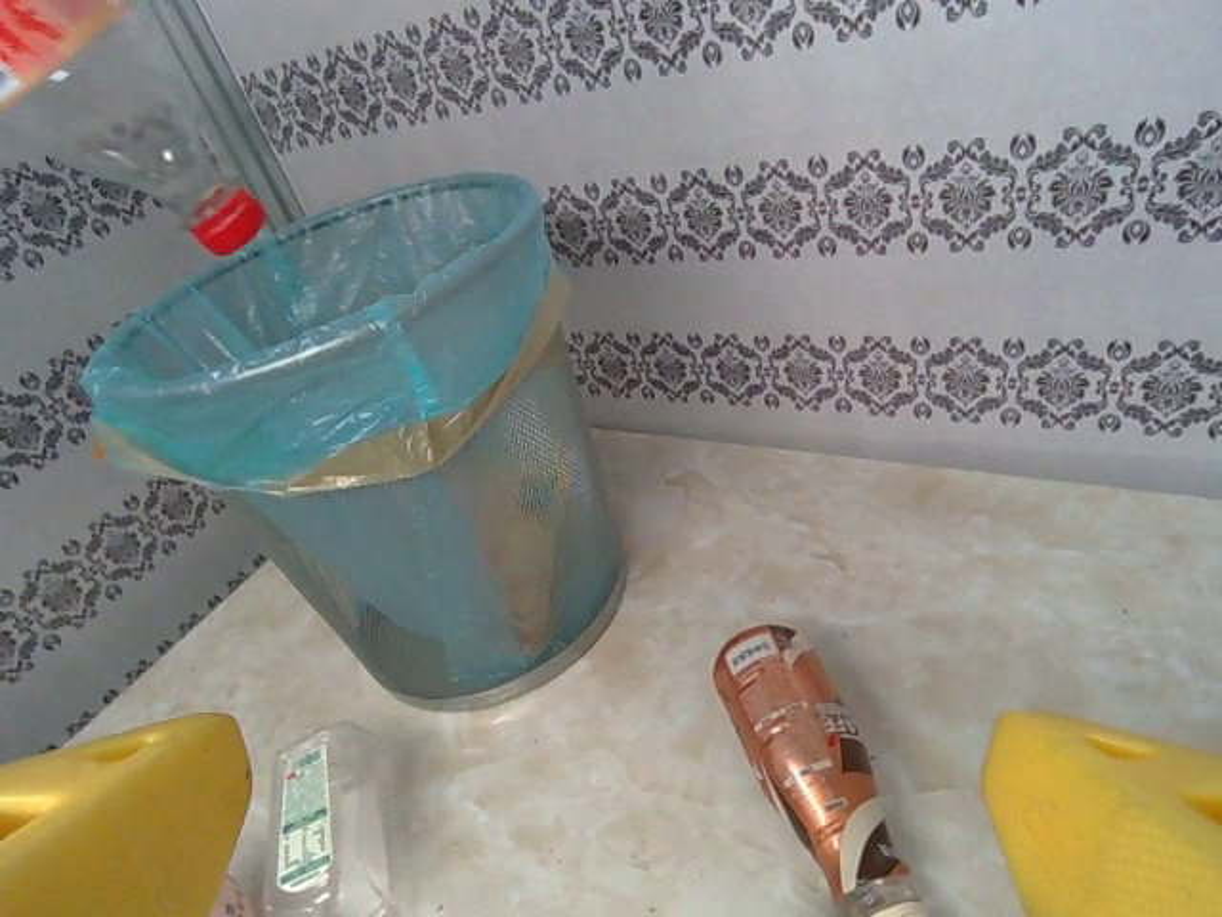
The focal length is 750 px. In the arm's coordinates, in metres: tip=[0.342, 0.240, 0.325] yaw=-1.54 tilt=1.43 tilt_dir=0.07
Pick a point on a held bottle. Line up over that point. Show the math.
Held bottle: pixel (115, 96)
Going straight down, the gripper lands: below the image
Gap right in the image: about -0.134 m
Gap up in the image: about 0.198 m
Image right, in the arm's axes = (cos(yaw), sin(yaw)) = (cos(-1.54), sin(-1.54)) = (0.031, -1.000)
Image up, in the arm's axes = (-sin(yaw), cos(yaw)) = (1.000, 0.031)
Move = gap right * image right + gap up * image up = -0.134 * (0.031, -1.000) + 0.198 * (1.000, 0.031) = (0.194, 0.140) m
New position = tip + move = (0.342, 0.240) + (0.194, 0.140) = (0.536, 0.380) m
Length of the move = sqrt(0.194^2 + 0.140^2) = 0.239 m
Lined up already (within 0.02 m)? 0.239 >= 0.02, so no
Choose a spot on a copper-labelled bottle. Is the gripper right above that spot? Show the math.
Copper-labelled bottle: pixel (799, 749)
Going straight down, the gripper lands: below the image
Gap right in the image: about 0.024 m
Gap up in the image: about 0.167 m
Image right, in the arm's axes = (cos(yaw), sin(yaw)) = (cos(-1.54), sin(-1.54)) = (0.031, -1.000)
Image up, in the arm's axes = (-sin(yaw), cos(yaw)) = (1.000, 0.031)
Move = gap right * image right + gap up * image up = 0.024 * (0.031, -1.000) + 0.167 * (1.000, 0.031) = (0.168, -0.019) m
New position = tip + move = (0.342, 0.240) + (0.168, -0.019) = (0.510, 0.221) m
Length of the move = sqrt(0.168^2 + (-0.019)^2) = 0.169 m
Lined up (within 0.02 m)? 0.169 >= 0.02, so no
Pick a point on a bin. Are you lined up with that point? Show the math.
Bin: pixel (382, 440)
Going straight down, the gripper lands: below the image
Gap right in the image: about -0.134 m
Gap up in the image: about 0.250 m
Image right, in the arm's axes = (cos(yaw), sin(yaw)) = (cos(-1.54), sin(-1.54)) = (0.031, -1.000)
Image up, in the arm's axes = (-sin(yaw), cos(yaw)) = (1.000, 0.031)
Move = gap right * image right + gap up * image up = -0.134 * (0.031, -1.000) + 0.250 * (1.000, 0.031) = (0.246, 0.142) m
New position = tip + move = (0.342, 0.240) + (0.246, 0.142) = (0.588, 0.382) m
Length of the move = sqrt(0.246^2 + 0.142^2) = 0.284 m
Lined up (within 0.02 m)? 0.284 >= 0.02, so no
